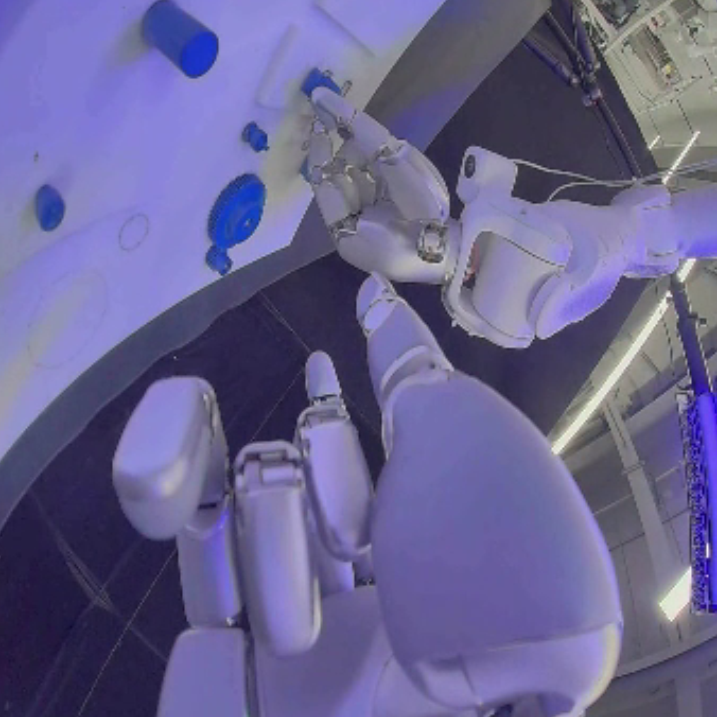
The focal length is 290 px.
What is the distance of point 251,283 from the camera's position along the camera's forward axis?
401 mm

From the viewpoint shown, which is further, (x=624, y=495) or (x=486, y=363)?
(x=624, y=495)

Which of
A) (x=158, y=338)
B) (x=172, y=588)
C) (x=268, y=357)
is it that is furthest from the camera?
(x=268, y=357)

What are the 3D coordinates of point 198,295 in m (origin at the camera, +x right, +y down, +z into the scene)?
(-0.176, -0.059, 0.292)

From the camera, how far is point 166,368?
67.5 centimetres

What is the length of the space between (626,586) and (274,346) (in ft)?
10.519

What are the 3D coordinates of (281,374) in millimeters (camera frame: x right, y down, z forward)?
(-257, 38, 938)

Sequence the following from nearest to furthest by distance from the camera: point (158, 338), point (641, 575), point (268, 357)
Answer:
point (158, 338)
point (268, 357)
point (641, 575)

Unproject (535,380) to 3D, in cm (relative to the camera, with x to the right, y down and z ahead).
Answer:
(75.3, 5.8, 106.6)

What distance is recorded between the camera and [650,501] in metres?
1.320

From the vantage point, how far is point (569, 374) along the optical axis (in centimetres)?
105.9

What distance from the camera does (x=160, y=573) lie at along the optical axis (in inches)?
20.52

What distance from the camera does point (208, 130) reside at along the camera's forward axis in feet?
0.525

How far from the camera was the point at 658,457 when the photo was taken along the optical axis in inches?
62.77

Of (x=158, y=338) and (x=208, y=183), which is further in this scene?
(x=158, y=338)

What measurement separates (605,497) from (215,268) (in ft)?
9.842

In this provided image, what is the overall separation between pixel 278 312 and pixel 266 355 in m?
0.131

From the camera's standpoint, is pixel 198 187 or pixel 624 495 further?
pixel 624 495

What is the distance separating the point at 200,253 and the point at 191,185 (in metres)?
0.074

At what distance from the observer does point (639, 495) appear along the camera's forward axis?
141.9cm

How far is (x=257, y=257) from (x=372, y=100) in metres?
0.211

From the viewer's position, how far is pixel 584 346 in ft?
3.363

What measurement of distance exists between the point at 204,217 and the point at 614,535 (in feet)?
10.387
